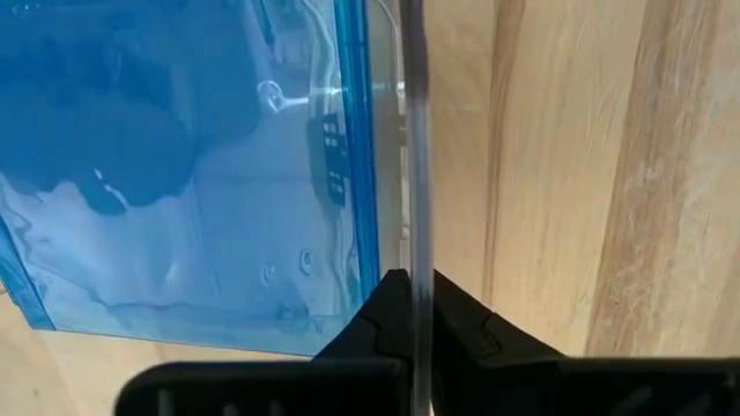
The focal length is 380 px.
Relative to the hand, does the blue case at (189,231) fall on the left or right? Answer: Pretty sure it's left.
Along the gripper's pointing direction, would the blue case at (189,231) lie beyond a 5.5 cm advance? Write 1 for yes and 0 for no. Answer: 1
